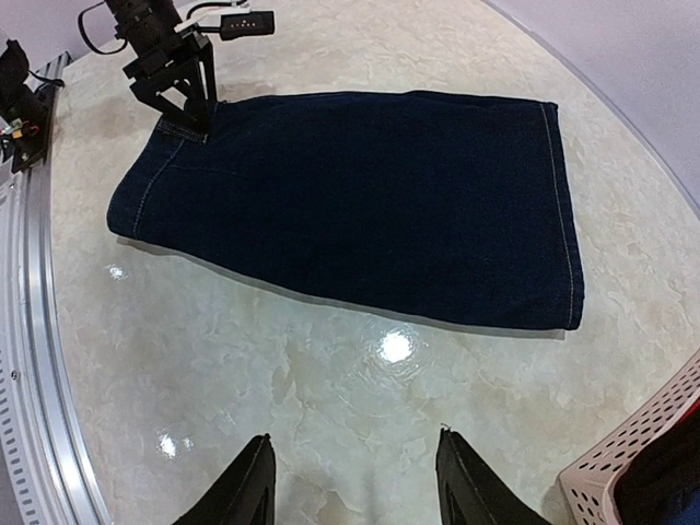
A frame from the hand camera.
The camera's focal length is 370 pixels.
> Tell me whether the hand should shift up or down, as the wrist camera sees it, to point at the pink perforated basket at pixel [584, 480].
The answer is down.
> Estimate the camera's range to the pink perforated basket at pixel [584, 480]. [mm]
It's about 191 mm away.
> Current distance from fingertips to the denim at pixel [417, 202] in mm?
About 252 mm from the denim at pixel [417, 202].
